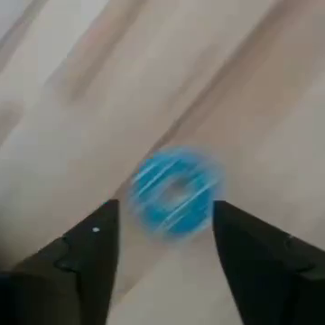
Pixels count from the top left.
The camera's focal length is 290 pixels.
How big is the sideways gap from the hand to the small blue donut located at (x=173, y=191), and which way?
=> 0.7 centimetres right
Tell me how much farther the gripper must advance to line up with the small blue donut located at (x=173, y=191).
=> 4.6 centimetres
